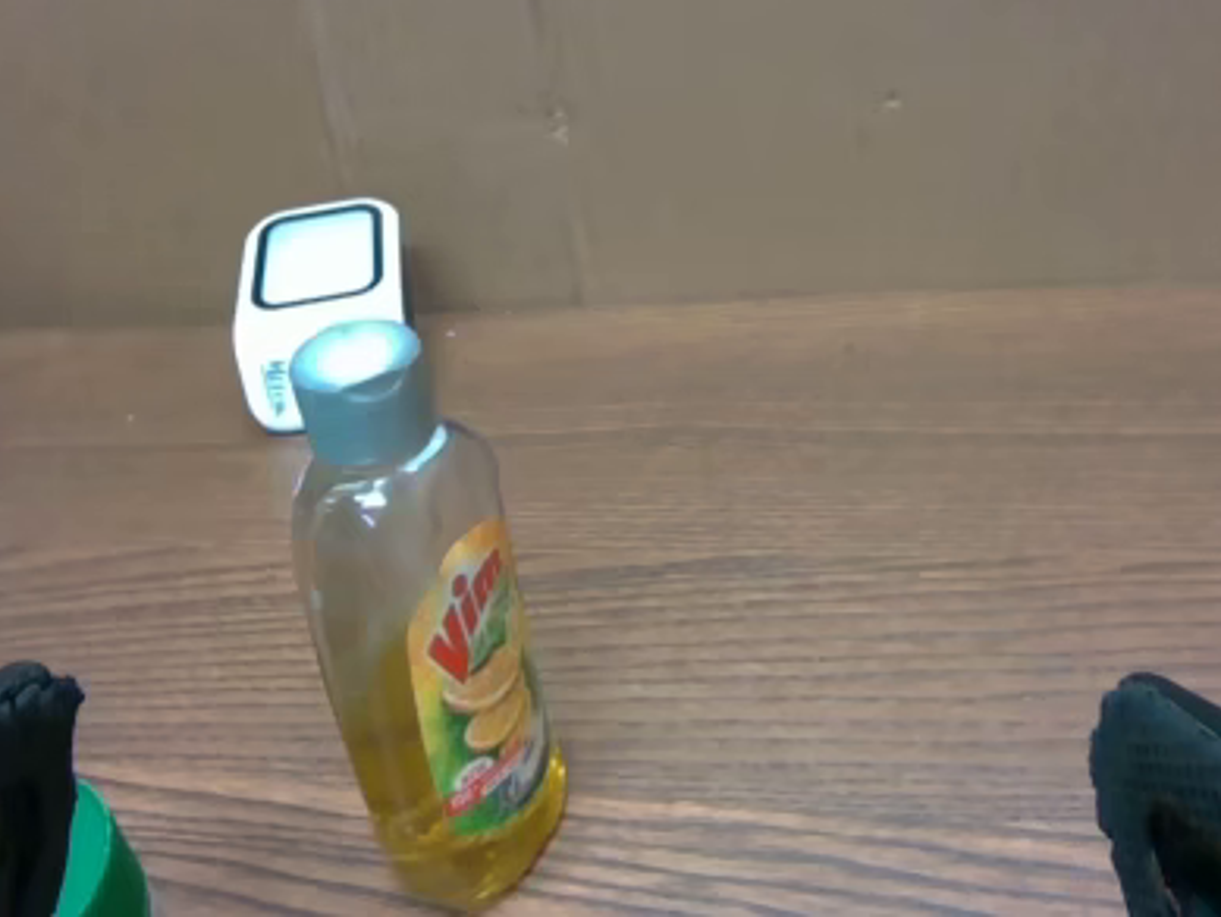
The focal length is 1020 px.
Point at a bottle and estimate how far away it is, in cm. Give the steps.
Position in the image: (400, 522)
Opposite edges: (316, 635), (518, 589)
Span in pixels = sqrt((518 - 316)^2 + (635 - 589)^2) = 207 px
Physical span ≈ 5.1 cm
Distance from the camera = focal length * physical span / span in pixels = 1020 * 5.1 / 207 = 25.1 cm
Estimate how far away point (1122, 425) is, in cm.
45.4
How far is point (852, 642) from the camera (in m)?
0.35
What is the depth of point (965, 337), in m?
0.55
